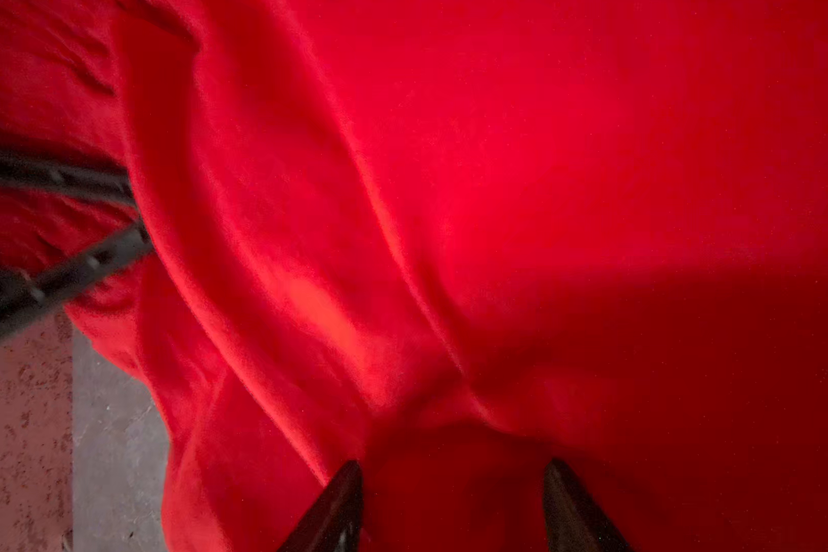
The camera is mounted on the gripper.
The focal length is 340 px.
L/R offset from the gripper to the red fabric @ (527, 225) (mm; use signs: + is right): 21
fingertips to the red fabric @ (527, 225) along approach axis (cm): 2.2
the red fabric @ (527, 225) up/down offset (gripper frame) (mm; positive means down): -61
